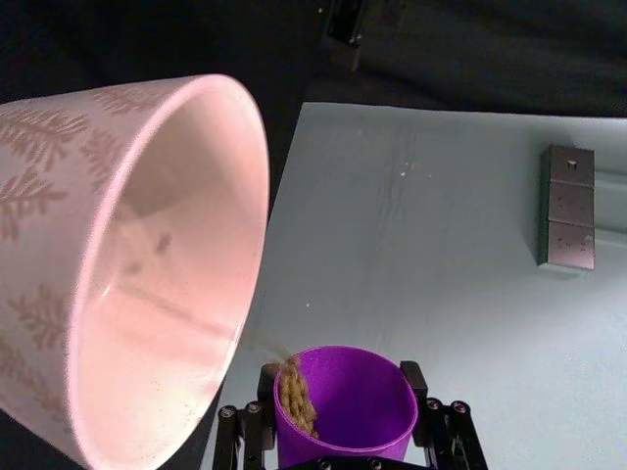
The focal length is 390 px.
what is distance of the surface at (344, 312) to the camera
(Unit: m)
0.765m.
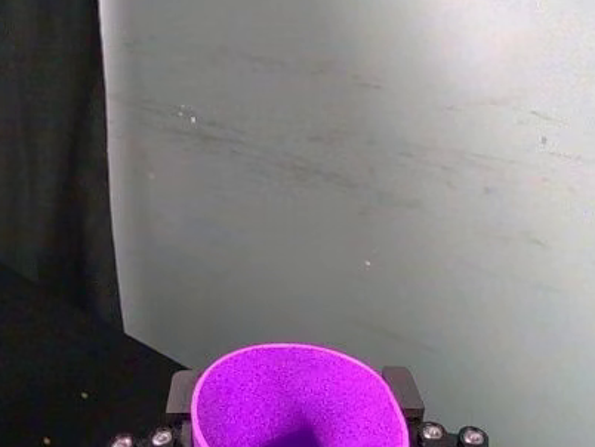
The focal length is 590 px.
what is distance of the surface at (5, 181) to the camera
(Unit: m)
0.924m.
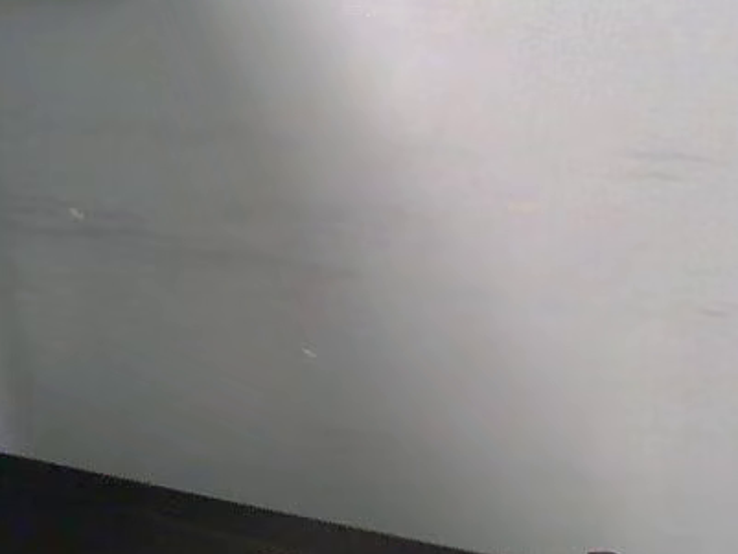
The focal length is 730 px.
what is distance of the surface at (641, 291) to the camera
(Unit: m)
0.721m.
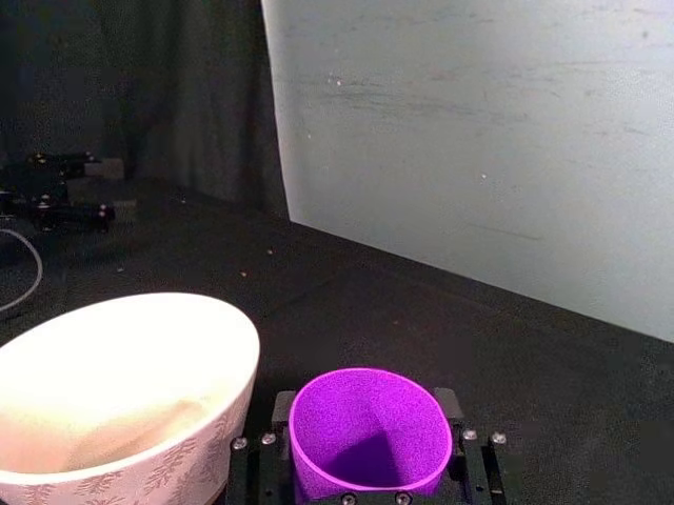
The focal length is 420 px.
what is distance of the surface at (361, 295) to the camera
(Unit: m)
0.414m.
